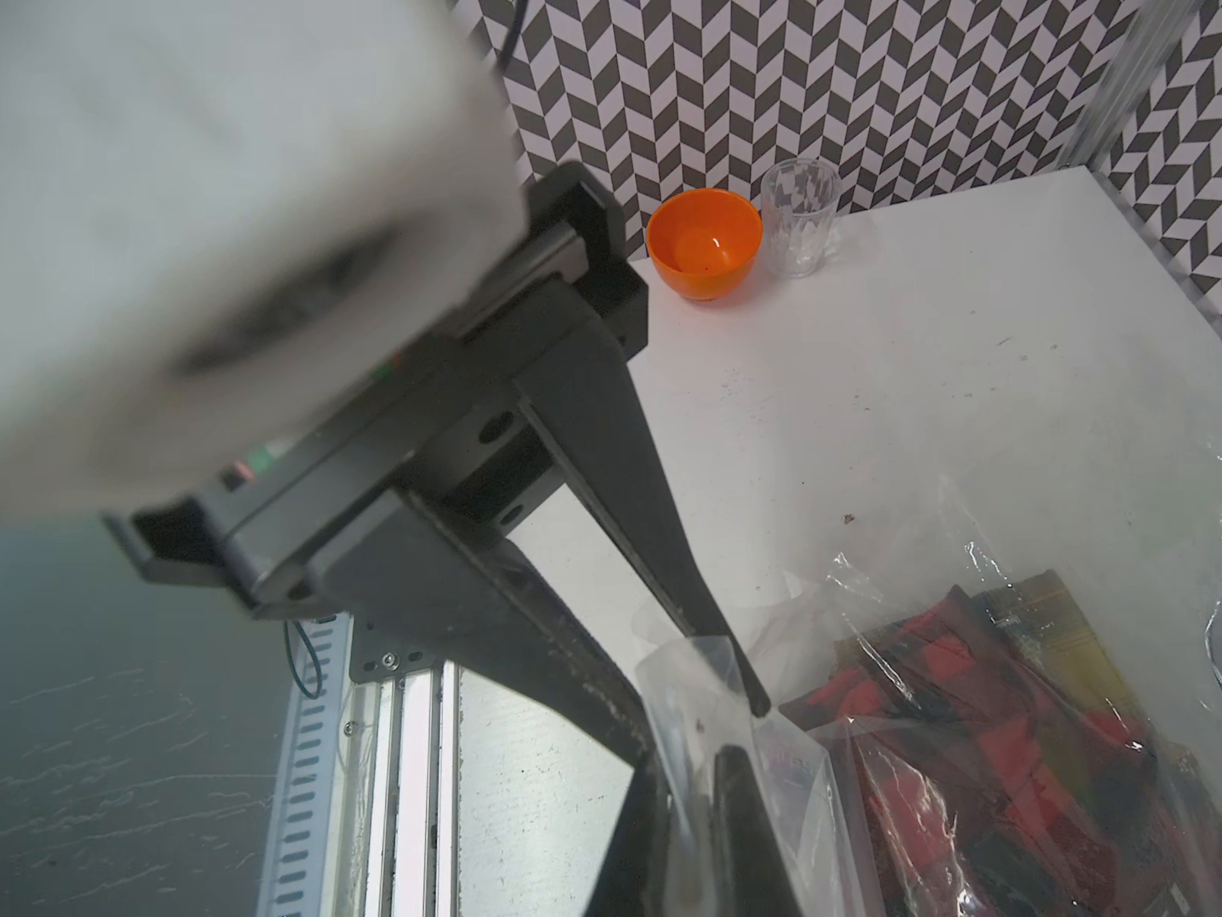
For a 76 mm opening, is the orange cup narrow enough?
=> No
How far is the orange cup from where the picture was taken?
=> 555 mm
